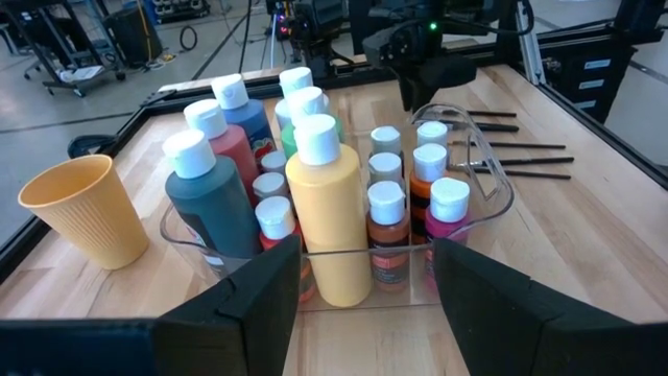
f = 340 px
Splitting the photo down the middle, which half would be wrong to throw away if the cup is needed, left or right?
Left
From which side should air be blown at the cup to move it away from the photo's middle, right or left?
Right
